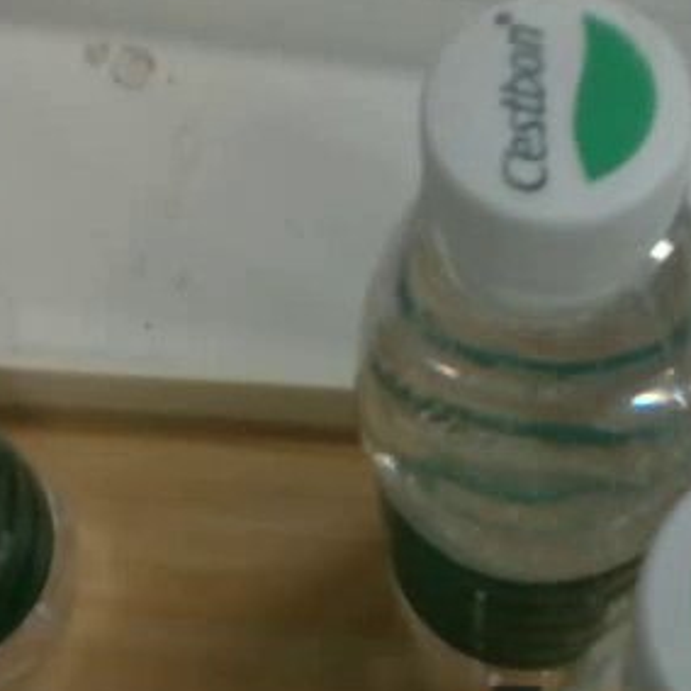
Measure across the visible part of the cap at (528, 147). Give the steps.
Real size ≈ 3.0 cm
Opposite edges: (425, 145), (690, 151)
Size in the image = √((690 − 425)² + (151 − 145)²) = 265 px
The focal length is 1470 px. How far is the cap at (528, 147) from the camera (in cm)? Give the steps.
Distance = focal length × real size / size in the image = 1470 × 3.0 / 265 = 16.6 cm
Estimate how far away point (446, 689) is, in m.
0.33
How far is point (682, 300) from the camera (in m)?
0.19
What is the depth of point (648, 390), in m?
0.20
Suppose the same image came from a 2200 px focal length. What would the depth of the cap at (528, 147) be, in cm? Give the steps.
Distance = focal length × real size / size in the image = 2200 × 3.0 / 265 = 24.9 cm
